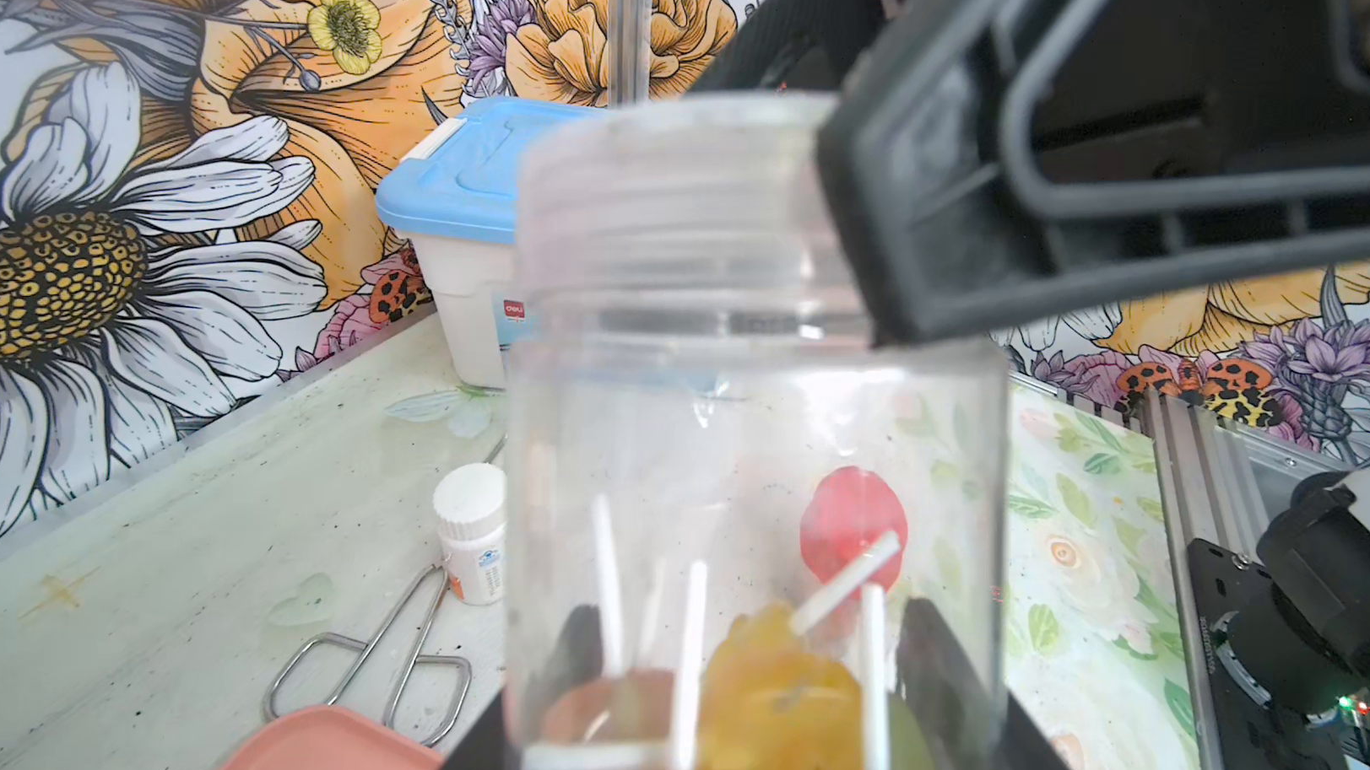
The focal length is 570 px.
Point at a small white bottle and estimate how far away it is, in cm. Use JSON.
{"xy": [472, 492], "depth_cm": 34.6}
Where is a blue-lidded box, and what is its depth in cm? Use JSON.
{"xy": [444, 200], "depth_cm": 40.7}
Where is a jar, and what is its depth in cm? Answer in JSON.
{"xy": [877, 443], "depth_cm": 5.8}
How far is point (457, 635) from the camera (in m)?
0.36
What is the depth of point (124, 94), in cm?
37.0
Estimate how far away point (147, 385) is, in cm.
43.3
